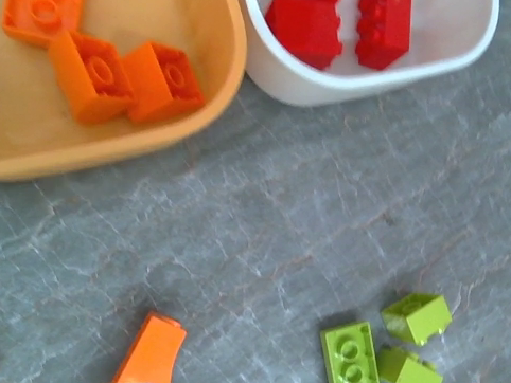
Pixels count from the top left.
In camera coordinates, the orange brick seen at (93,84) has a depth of 19.7 cm.
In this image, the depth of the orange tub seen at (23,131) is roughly 21.3 cm.
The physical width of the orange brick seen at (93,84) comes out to 3.1 cm.
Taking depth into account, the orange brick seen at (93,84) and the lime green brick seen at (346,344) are 20.1 cm apart.
